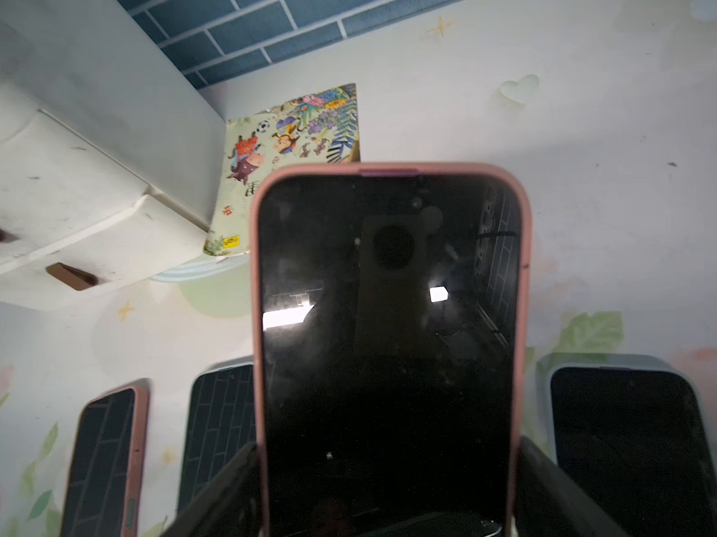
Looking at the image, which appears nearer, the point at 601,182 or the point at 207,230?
the point at 601,182

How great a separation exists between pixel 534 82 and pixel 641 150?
11.2 cm

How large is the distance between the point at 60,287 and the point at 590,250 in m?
0.518

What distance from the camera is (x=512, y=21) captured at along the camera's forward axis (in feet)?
1.052

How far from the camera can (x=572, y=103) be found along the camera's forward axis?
0.842ft

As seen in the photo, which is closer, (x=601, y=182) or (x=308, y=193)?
(x=308, y=193)

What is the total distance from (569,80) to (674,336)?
0.725ft

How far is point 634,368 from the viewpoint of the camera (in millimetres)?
162

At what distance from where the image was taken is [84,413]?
0.987 ft

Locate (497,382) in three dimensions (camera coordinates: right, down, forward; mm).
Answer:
(38, 29, 78)

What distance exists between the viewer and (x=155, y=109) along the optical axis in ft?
1.017

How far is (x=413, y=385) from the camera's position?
80 mm

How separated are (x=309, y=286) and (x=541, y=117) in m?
0.285

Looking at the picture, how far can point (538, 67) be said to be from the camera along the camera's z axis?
0.933 ft

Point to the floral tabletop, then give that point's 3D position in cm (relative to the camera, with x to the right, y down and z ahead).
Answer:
(642, 186), at (20.9, -5.6, 21.0)

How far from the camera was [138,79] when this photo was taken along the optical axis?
0.300 metres

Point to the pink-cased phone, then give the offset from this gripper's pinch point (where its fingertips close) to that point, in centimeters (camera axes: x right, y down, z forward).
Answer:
(386, 326), offset (0.1, -3.9, -1.4)

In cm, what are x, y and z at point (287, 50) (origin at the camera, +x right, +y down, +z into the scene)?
(-10.3, -30.0, 46.5)

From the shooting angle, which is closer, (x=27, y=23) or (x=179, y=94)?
(x=27, y=23)
